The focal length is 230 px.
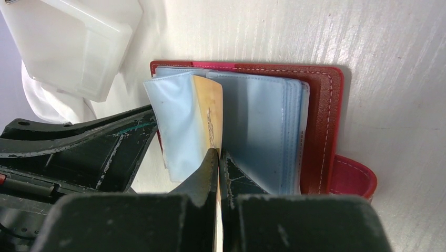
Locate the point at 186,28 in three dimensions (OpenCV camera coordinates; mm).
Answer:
(-25, -68, 157)

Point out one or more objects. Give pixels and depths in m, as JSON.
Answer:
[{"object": "yellow-orange credit card", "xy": [209, 113], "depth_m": 0.150}]

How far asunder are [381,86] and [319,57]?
27 millimetres

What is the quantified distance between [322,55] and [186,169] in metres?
0.14

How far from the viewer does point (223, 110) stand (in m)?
0.15

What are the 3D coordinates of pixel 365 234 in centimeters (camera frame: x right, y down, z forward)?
(1.9, 1.5, 3.0)

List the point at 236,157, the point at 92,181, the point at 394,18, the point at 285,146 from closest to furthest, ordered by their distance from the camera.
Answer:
the point at 394,18
the point at 285,146
the point at 236,157
the point at 92,181

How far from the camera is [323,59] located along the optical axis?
0.325 ft

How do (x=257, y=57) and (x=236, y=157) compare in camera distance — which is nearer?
(x=257, y=57)

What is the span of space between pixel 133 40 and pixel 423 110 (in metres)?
0.22

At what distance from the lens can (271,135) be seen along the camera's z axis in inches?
4.92

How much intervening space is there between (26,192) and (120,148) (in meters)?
0.07

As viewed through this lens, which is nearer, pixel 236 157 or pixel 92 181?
pixel 236 157

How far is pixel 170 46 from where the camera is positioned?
17.6cm

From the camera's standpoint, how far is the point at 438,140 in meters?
0.08

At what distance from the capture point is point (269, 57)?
0.12 m

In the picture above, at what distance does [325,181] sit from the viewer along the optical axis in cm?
11.3

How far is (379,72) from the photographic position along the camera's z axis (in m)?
0.09
